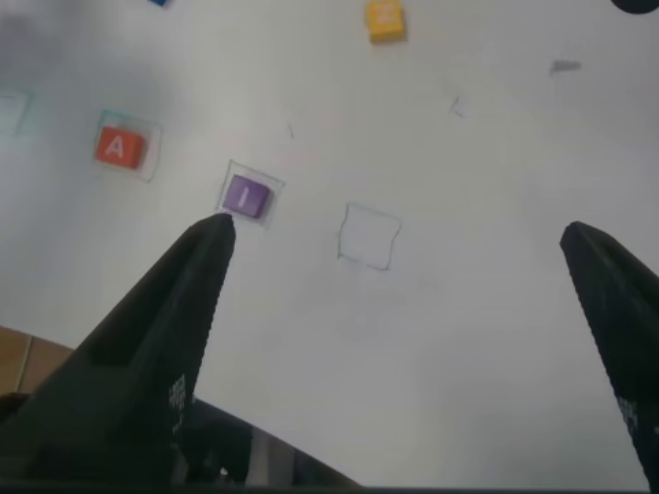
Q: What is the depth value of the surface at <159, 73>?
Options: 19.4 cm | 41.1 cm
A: 41.1 cm
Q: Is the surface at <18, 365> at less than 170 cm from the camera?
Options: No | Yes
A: Yes
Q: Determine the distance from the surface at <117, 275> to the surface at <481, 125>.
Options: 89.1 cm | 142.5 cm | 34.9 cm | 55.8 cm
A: 34.9 cm
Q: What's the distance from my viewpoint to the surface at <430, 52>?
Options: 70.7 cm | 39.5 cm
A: 39.5 cm
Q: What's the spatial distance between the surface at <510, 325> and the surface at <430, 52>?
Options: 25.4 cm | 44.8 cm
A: 25.4 cm
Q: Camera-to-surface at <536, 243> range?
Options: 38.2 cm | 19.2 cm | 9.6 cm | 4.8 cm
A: 38.2 cm
